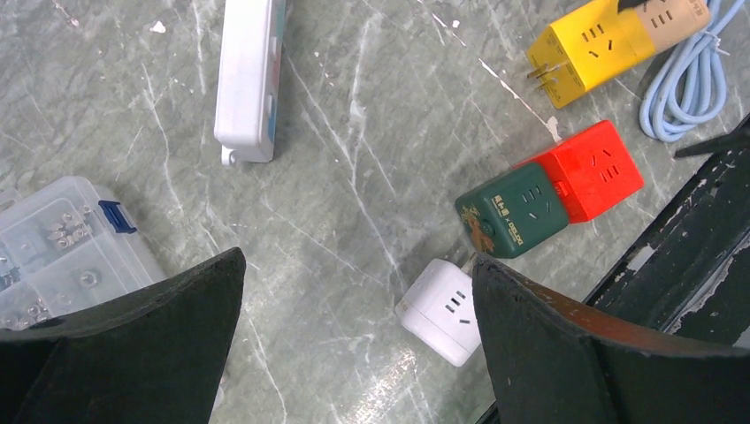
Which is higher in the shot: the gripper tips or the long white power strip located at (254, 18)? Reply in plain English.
The long white power strip located at (254, 18) is higher in the shot.
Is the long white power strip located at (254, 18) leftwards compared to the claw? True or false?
true
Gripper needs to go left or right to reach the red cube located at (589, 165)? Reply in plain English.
Should be right.
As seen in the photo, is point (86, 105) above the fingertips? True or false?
True.
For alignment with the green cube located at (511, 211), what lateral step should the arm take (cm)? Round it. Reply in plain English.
About 10 cm to the right.
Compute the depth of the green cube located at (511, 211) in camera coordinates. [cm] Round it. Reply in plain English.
Estimated at 28 cm.
